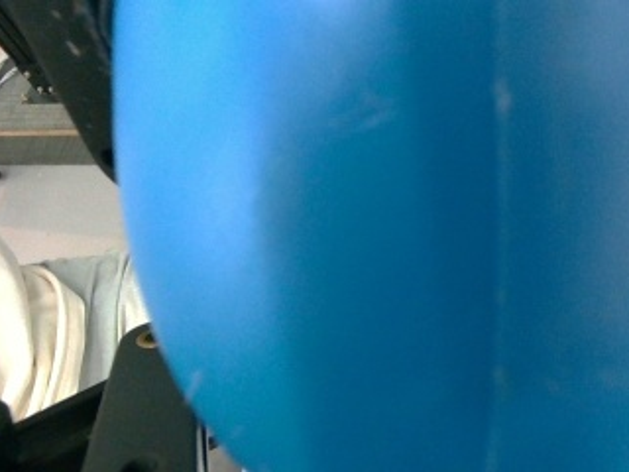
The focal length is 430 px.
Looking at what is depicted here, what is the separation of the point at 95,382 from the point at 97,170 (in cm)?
104.7

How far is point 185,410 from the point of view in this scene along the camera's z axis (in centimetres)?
7.0

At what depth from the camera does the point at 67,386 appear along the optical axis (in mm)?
378

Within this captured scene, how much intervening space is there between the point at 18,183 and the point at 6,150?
0.167 m

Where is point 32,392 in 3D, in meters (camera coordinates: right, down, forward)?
(-0.233, 0.129, 0.360)

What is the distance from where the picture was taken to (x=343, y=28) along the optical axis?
0.044 metres

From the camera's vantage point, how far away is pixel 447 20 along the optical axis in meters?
0.043

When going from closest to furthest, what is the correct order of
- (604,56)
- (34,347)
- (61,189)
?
(604,56) → (34,347) → (61,189)

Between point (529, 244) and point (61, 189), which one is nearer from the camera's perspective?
point (529, 244)

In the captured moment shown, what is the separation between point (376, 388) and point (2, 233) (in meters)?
1.463

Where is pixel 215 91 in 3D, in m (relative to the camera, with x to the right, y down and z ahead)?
(-0.011, -0.017, 0.050)

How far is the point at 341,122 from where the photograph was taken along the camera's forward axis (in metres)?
0.046

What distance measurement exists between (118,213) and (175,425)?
4.111 ft

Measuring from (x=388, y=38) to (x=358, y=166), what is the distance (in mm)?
13

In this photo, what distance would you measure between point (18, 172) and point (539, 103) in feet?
5.246

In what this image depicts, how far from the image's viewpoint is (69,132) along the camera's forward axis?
138.6 cm

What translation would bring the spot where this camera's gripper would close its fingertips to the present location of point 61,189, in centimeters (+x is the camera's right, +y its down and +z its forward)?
(-75.1, -14.3, 116.3)

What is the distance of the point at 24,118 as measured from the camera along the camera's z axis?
1448mm

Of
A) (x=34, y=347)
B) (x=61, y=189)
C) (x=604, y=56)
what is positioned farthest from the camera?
(x=61, y=189)

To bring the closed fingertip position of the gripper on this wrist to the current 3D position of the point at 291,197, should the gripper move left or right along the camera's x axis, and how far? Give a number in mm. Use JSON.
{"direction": "left", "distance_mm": 17}

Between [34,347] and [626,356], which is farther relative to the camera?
[34,347]

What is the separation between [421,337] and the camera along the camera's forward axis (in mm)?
52

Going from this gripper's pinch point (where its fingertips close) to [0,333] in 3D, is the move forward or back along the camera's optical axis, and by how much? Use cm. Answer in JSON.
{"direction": "forward", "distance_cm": 24.6}

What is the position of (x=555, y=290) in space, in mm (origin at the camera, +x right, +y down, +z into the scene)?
(29, 6, 49)

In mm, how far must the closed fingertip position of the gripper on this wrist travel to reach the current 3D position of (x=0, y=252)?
394

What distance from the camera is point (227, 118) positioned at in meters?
0.050

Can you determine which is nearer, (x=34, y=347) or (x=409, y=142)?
(x=409, y=142)
